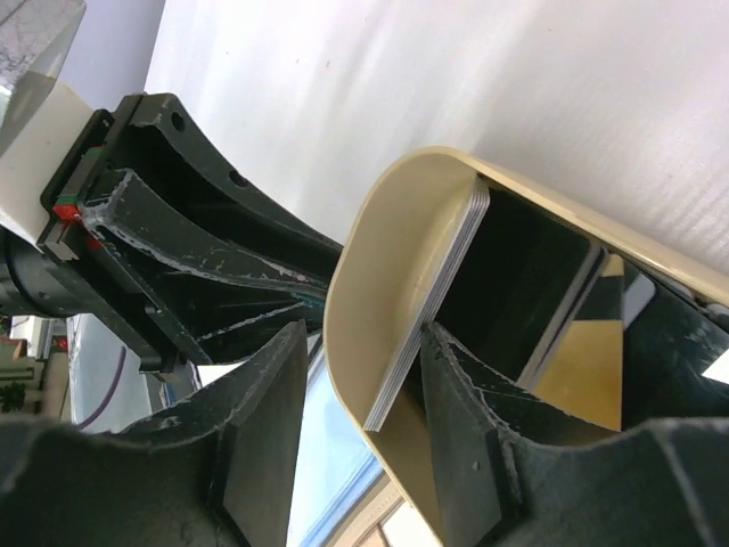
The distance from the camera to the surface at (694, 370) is 12 centimeters.
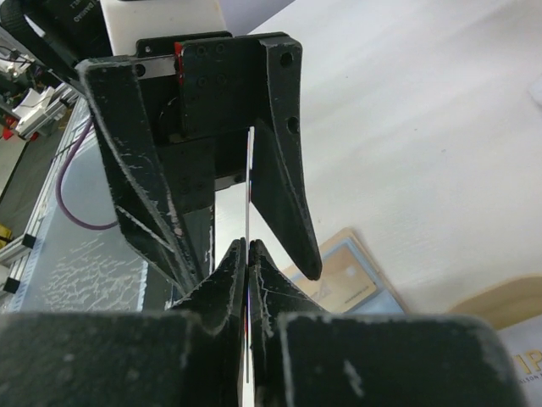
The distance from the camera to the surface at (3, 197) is 399 centimeters.
